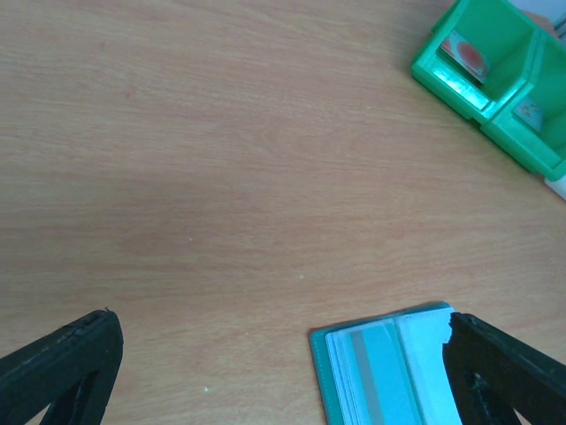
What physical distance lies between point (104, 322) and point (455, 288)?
357 millimetres

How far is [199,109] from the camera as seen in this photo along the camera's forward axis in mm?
328

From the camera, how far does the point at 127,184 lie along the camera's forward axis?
278 millimetres

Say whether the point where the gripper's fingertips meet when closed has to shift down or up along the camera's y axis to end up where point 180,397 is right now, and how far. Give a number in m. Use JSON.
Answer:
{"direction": "down", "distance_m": 0.095}

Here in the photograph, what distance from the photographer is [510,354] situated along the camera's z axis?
0.069m

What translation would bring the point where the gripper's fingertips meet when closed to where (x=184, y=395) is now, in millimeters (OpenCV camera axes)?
(-67, 94, 142)

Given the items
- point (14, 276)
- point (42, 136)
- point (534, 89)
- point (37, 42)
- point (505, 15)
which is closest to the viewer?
point (14, 276)

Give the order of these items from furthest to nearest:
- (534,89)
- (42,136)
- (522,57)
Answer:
(534,89) → (522,57) → (42,136)

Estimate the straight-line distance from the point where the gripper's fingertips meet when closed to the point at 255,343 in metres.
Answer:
0.186

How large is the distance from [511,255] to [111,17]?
0.504 metres

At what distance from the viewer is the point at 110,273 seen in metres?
0.249

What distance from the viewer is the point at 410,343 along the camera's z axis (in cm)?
30.3

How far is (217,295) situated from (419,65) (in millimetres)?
370

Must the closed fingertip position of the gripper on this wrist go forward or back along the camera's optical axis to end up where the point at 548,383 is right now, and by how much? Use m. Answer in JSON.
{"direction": "back", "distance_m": 0.036}

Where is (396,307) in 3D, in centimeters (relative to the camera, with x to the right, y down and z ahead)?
(10.9, 9.2, 32.4)

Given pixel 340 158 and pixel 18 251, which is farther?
pixel 340 158

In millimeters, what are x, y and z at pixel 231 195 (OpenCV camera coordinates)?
(-43, -13, 307)

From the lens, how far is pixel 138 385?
23.0 cm

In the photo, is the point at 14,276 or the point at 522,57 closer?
the point at 14,276

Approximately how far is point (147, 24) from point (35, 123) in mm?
151

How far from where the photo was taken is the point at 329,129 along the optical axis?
1.237 feet

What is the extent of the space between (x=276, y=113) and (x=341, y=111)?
0.083m

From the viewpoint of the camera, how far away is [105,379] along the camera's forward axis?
0.087 metres

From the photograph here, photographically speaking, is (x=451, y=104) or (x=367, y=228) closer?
(x=367, y=228)

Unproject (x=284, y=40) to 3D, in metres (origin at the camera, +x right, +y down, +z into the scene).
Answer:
(0.005, -0.199, 0.405)

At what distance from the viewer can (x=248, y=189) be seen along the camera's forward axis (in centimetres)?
31.5

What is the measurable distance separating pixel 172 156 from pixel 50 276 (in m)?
0.130
